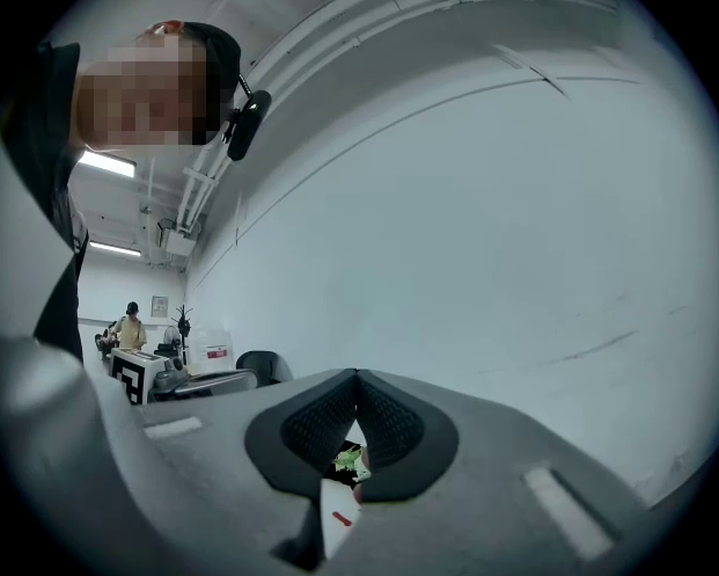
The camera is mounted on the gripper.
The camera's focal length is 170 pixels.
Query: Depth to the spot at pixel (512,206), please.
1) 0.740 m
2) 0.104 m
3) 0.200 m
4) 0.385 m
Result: 4
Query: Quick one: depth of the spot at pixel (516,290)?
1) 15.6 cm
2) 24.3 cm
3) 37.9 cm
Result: 3
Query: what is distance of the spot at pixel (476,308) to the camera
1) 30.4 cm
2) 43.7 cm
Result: 2
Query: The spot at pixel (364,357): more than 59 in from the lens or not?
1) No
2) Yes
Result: 1
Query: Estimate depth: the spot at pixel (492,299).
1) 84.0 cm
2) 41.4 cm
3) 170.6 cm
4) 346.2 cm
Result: 2
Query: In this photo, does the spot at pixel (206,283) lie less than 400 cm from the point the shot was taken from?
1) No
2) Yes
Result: 2
